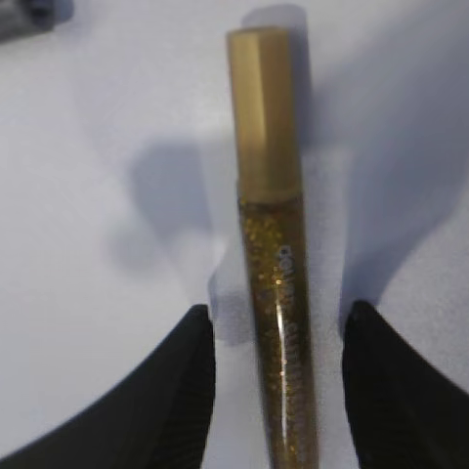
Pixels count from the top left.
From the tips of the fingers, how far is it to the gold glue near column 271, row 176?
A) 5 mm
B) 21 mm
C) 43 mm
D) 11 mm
C
